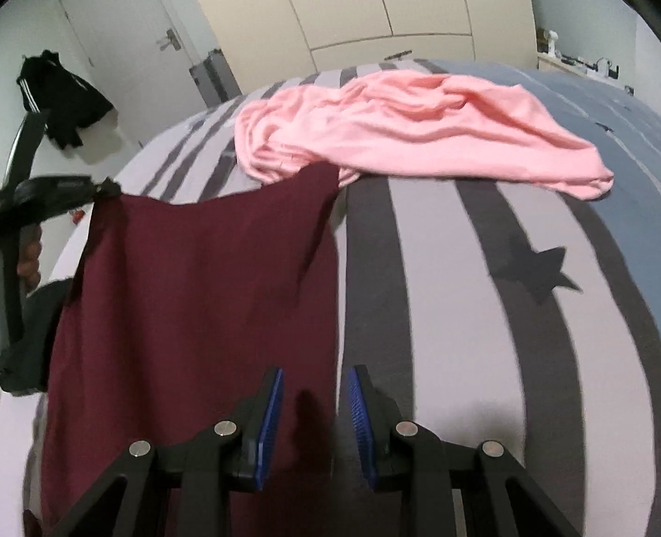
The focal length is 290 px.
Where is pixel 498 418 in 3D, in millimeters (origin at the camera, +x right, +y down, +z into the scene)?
(87, 73, 114)

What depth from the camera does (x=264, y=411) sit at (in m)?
0.079

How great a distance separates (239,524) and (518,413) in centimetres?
15.3

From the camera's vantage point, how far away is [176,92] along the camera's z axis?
1613 mm

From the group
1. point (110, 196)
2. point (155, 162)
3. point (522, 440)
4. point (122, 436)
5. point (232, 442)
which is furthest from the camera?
point (155, 162)

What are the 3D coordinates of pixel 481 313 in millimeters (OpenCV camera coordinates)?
(91, 25, 156)

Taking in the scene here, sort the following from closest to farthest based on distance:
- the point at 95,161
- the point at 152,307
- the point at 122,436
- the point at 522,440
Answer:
the point at 522,440 → the point at 122,436 → the point at 152,307 → the point at 95,161

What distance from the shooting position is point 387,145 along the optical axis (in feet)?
0.872

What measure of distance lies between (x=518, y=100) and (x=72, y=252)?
80.3 centimetres

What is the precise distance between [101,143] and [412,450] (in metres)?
2.583

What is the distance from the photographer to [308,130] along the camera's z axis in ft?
1.049

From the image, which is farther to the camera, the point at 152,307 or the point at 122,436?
the point at 152,307

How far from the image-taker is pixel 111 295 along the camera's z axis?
0.633 ft

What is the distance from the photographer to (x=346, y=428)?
0.426 ft

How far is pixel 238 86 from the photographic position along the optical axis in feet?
3.936

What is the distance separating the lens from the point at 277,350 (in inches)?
6.02

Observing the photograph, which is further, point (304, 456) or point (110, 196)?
point (110, 196)

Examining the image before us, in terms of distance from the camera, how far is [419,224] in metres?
0.215

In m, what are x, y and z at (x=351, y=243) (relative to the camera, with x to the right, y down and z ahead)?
(0.016, -0.019, 0.220)

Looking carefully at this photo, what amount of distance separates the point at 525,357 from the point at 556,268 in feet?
0.253

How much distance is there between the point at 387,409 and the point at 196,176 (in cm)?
43.1

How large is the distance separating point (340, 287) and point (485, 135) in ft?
0.742

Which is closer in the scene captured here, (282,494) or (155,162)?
(282,494)
